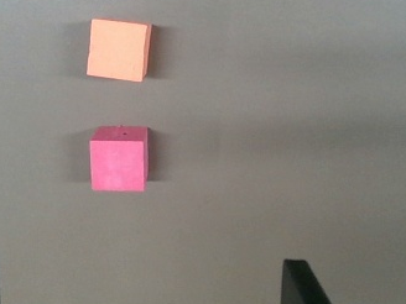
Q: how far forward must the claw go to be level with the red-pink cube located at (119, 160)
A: 14.5 inches from the fingertips.
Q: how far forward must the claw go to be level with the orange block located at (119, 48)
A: 13.7 inches from the fingertips.
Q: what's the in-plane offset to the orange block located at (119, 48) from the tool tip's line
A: That's 1.7 inches left and 3.6 inches up.
